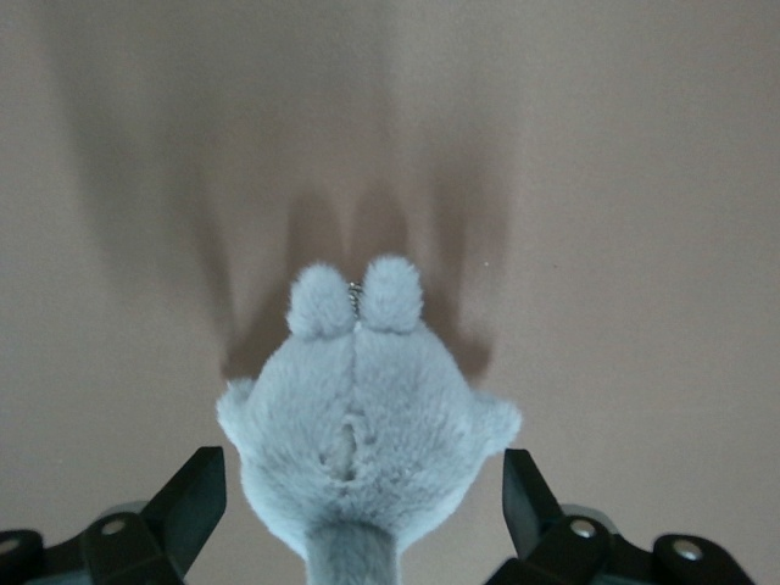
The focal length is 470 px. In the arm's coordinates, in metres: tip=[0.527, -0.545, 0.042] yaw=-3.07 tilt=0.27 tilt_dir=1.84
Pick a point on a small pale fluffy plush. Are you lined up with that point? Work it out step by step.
Small pale fluffy plush: at (361, 433)
Spot straight below the gripper: (364, 476)
Gap right in the image ≈ 0.001 m
Gap up in the image ≈ 0.028 m
Image right, in the arm's axes = (cos(yaw), sin(yaw)) = (cos(-3.07), sin(-3.07)) = (-0.997, -0.072)
Image up, in the arm's axes = (-sin(yaw), cos(yaw)) = (0.072, -0.997)
Move = gap right × image right + gap up × image up = 0.001 × (-0.997, -0.072) + 0.028 × (0.072, -0.997) = (0.001, -0.028) m
New position = tip + move = (0.527, -0.545) + (0.001, -0.028) = (0.528, -0.573) m
Length of the move = √(0.001² + (-0.028)²) = 0.028 m
Lined up (within 0.02 m)? 0.028 ≥ 0.02, so no
